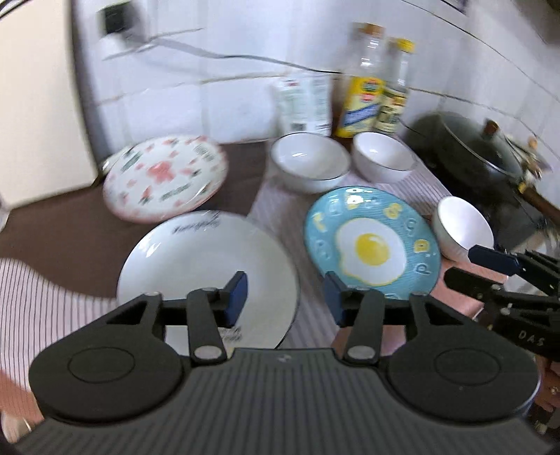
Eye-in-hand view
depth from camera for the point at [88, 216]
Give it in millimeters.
~333 millimeters.
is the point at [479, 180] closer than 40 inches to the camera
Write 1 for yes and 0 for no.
1
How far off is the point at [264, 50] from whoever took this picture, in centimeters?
~37.4 centimeters.
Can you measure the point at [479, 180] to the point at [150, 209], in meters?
~0.614 meters.
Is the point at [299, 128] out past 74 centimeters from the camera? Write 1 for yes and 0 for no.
0
